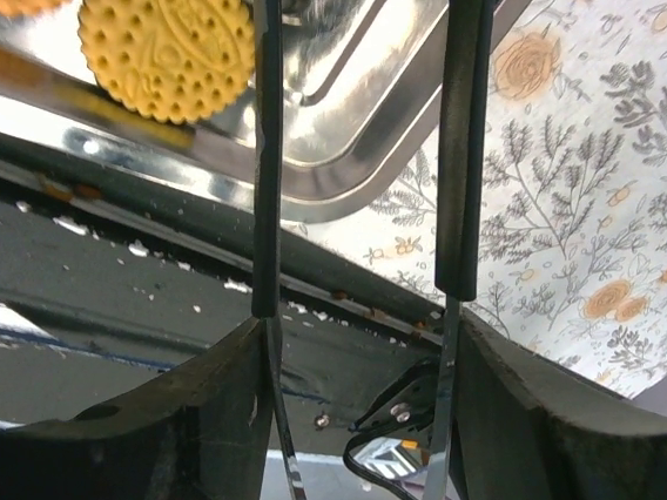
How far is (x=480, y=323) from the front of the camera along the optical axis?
0.12m

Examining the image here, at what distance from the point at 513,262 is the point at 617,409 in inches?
8.77

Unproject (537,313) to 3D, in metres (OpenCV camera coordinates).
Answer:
(0.138, 0.043, 0.334)

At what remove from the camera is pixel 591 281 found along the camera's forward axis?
0.33 metres

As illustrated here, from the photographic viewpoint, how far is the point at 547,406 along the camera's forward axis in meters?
0.07

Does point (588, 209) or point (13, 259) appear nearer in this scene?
point (13, 259)

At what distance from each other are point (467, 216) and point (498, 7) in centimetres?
8.7

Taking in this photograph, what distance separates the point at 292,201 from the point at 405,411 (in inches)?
8.29

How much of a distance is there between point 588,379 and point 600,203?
235mm

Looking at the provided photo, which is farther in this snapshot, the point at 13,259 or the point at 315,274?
the point at 315,274

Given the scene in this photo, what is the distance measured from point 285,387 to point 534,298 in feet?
0.55

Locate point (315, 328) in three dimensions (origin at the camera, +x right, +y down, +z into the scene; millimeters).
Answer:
(-9, 42, 271)

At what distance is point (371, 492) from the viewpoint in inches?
17.54

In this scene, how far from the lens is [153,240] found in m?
0.21

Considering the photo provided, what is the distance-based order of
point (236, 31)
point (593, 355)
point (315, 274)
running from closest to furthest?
point (236, 31), point (315, 274), point (593, 355)

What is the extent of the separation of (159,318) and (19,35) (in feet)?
0.41

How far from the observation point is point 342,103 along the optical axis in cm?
18.7

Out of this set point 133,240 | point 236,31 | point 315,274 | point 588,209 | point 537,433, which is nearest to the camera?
point 537,433

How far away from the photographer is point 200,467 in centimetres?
8.1

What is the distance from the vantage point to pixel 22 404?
0.24 m

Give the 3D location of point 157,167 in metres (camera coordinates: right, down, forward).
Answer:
(-0.058, -0.027, 0.172)

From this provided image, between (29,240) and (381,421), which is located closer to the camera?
(29,240)

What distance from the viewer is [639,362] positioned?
1.477 ft
